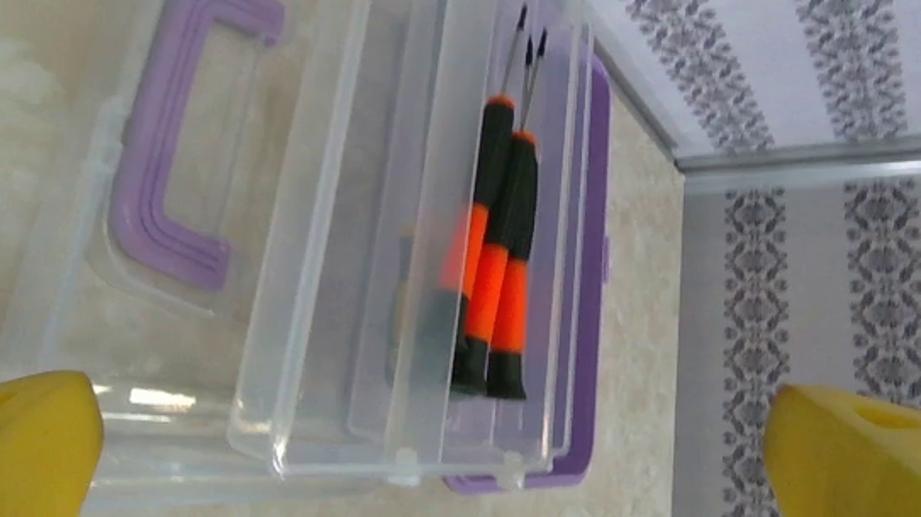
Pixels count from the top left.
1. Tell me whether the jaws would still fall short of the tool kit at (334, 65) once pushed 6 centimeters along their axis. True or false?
true
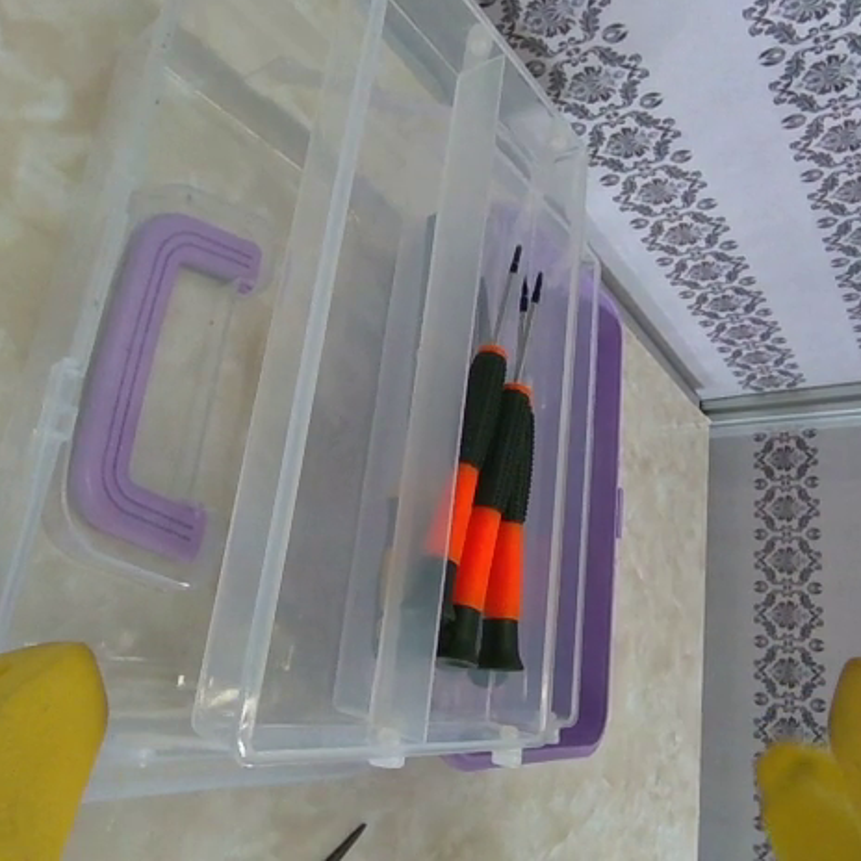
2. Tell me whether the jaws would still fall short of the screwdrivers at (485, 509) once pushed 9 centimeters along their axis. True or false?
true
